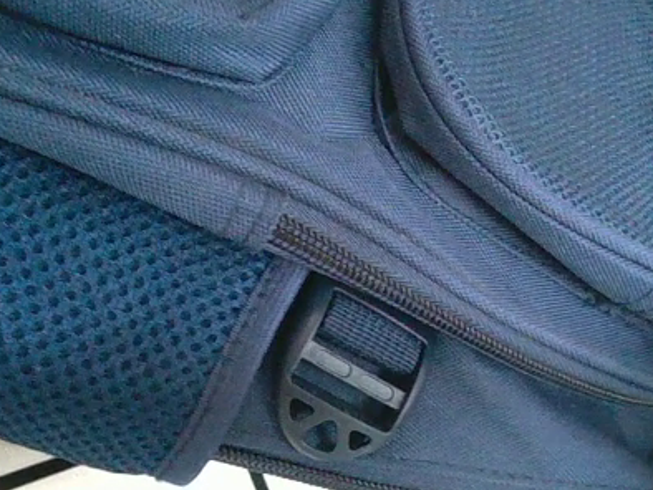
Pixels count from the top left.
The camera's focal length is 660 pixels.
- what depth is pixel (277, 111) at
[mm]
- 122 millimetres
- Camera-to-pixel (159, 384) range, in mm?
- 115 millimetres
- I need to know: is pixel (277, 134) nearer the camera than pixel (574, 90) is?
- yes
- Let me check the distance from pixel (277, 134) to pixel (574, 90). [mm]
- 82 millimetres
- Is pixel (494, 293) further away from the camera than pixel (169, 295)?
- yes
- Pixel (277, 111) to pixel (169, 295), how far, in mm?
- 38 millimetres
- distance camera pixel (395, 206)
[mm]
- 129 millimetres
